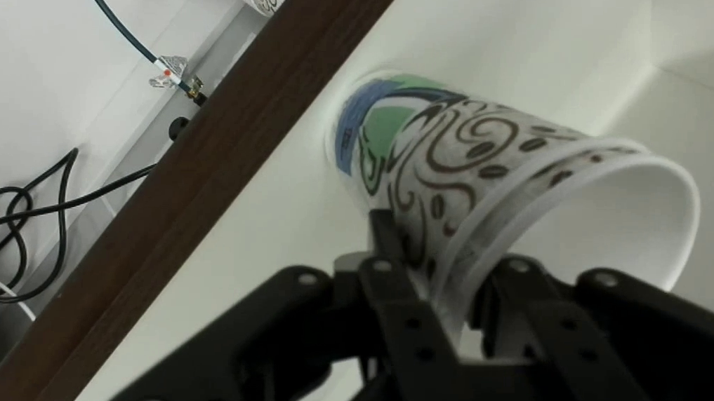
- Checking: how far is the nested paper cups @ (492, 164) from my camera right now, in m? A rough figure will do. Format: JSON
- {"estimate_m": 0.14}
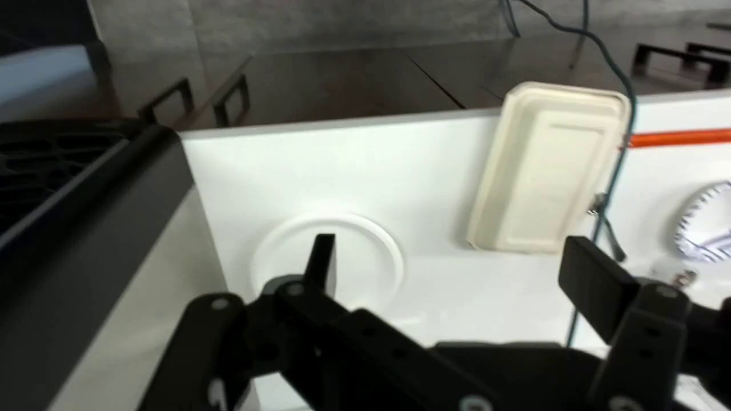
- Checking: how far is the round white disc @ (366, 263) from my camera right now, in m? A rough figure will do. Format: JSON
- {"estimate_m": 0.64}
